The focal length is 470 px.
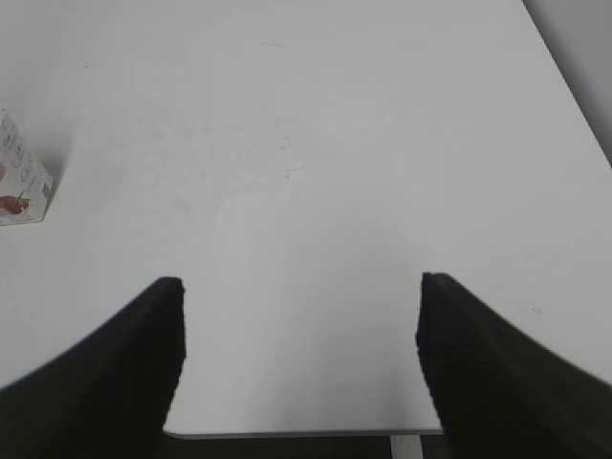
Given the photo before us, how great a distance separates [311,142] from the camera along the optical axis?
0.47 m

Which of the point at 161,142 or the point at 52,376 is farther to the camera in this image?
the point at 161,142

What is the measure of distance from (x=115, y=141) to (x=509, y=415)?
46.6cm

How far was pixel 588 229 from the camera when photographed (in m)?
0.40

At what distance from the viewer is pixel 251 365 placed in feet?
1.09

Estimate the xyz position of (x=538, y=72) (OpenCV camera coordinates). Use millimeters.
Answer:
(256, -155, 525)

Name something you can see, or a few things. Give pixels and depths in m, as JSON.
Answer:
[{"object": "bottle", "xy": [21, 183], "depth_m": 0.383}]

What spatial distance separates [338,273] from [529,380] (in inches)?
11.91

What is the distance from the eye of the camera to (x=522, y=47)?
1.814ft

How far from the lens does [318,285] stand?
1.212 feet

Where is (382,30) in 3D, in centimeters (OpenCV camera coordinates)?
(9.1, -22.3, 57.8)

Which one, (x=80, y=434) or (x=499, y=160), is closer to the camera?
(x=80, y=434)

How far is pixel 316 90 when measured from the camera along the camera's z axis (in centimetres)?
51.2

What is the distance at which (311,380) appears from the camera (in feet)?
1.07

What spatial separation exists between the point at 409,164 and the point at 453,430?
1.188 feet

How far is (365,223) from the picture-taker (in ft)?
1.33

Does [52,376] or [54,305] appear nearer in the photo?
[52,376]

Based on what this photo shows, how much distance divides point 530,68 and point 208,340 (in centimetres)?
45.0
